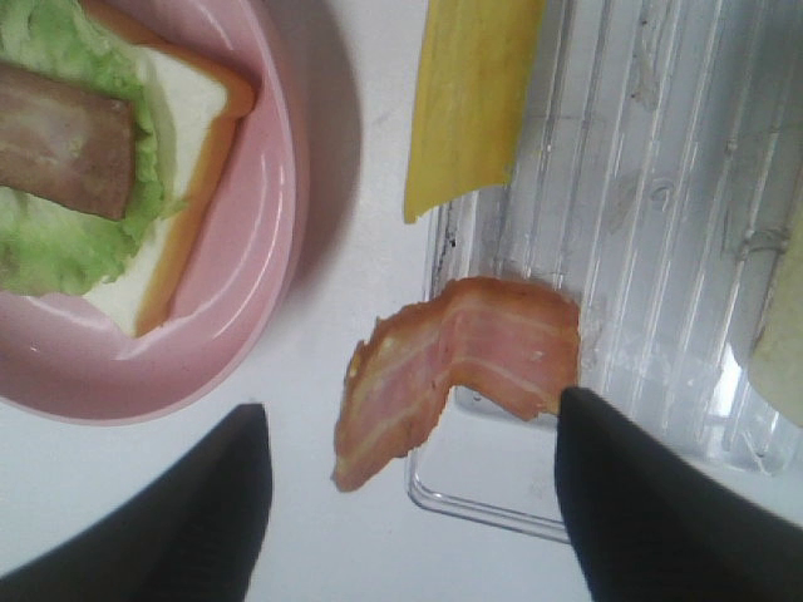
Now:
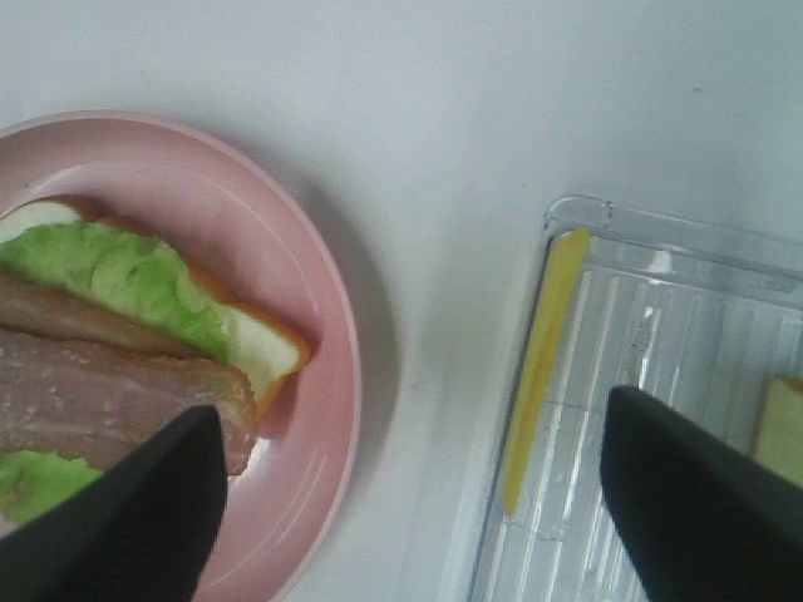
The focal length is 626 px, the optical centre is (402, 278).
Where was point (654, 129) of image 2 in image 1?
out of view
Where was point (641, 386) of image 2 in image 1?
[657, 77]
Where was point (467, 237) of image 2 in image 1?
out of view
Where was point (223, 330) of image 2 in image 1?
[140, 74]
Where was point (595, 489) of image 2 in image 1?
[599, 212]
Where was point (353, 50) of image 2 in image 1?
out of view
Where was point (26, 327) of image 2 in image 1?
out of view
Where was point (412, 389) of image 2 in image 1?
[377, 123]
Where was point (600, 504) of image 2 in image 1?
[606, 229]
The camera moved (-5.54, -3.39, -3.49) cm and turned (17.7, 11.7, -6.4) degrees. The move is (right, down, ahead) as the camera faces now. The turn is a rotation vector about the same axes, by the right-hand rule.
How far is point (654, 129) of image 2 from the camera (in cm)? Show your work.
Match in image 1: out of view, so can't triangulate
Estimated depth ~ 25.1 cm
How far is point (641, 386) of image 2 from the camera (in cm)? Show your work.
Match in image 1: (657, 77)
Lens distortion: small
Corrected for the turn = (657, 77) rotated by (-17.7, -11.7, 6.4) degrees = (518, 302)
Shift in x = 518 - 641 = -123 px
Pixels from centre = 518 - 402 = 116 px
Depth = (focal length * move right - pixels from centre * move ahead) / shift = (626 * (-5.54) - 116 * (-3.49)) / (-123) = (-3468.04 - (-404.84)) / (-123) = -3063.2 / (-123) = 24.9 cm
